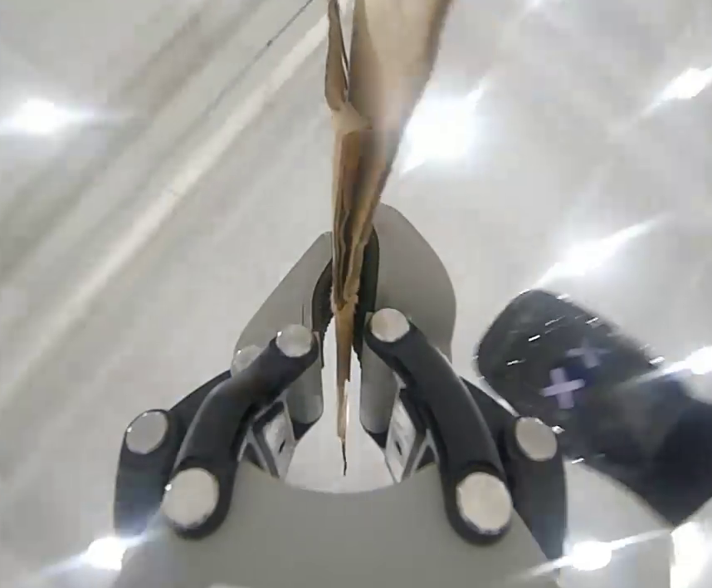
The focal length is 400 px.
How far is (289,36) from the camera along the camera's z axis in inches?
132.88

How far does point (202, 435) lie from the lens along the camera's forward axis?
0.073m

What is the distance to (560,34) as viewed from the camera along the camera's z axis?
11.110 feet

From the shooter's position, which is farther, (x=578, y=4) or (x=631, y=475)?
(x=578, y=4)

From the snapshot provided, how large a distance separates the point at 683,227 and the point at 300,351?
14.263 feet

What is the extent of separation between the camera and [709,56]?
322.2 centimetres

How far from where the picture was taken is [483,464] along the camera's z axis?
0.238 feet

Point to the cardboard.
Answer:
(386, 41)

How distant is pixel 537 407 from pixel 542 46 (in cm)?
412.8

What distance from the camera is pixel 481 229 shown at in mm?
3648

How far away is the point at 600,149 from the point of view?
343.6cm

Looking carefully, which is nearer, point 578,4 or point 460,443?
point 460,443

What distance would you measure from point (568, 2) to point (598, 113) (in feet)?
3.636

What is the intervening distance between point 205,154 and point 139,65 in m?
1.026

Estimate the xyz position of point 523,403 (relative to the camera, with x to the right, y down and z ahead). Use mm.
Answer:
(193, 120, 479)

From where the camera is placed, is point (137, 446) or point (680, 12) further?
point (680, 12)

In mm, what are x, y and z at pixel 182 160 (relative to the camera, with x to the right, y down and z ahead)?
(-1564, -1228, 3427)

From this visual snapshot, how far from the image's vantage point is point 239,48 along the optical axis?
3.382m
